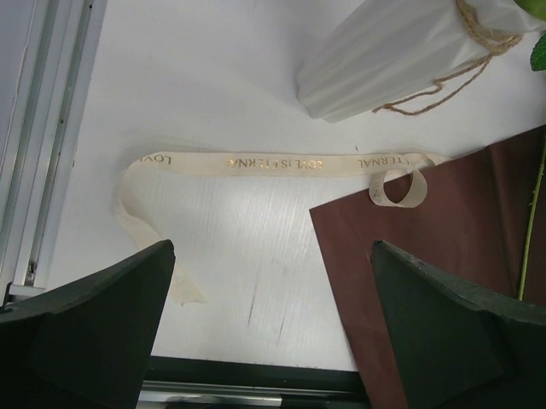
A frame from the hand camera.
[request] What distance separates the spot at pixel (x=372, y=69) from the camera (mm)? Digits only.
[reply] 243
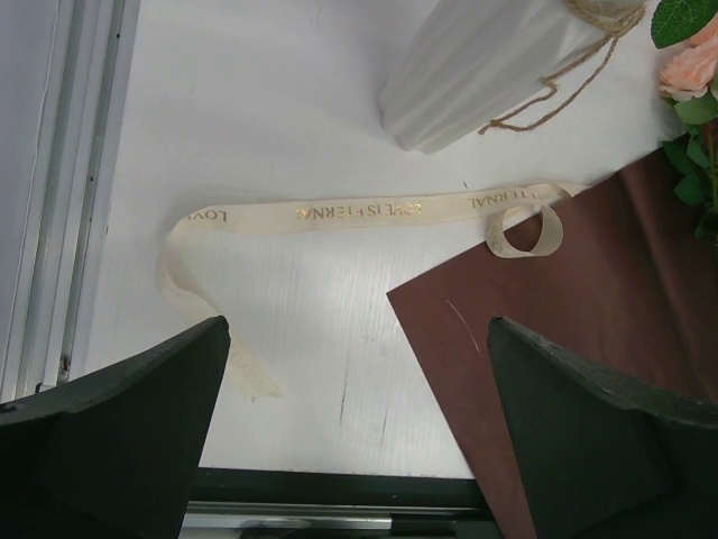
[request] What distance separates the spot at pixel (x=413, y=412) from the camera (mm)? Digits only.
[reply] 401
